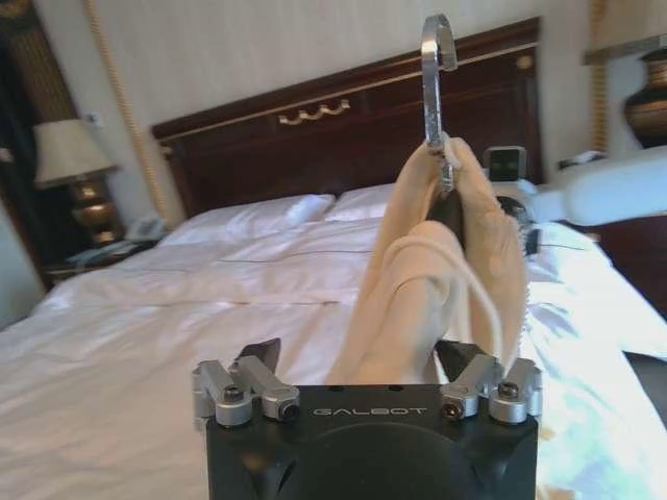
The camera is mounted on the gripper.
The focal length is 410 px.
**How far into the scene is the surface at x=99, y=372, counting from the camera?
Options: 94 centimeters | 58 centimeters | 36 centimeters**
94 centimeters

**How far away from the viewer does the surface at x=610, y=355 sit?
Options: 17 centimeters | 34 centimeters | 65 centimeters**
65 centimeters

**how about the surface at x=97, y=348, is it farther than 200 centimeters from the camera
Options: Yes | No**
No

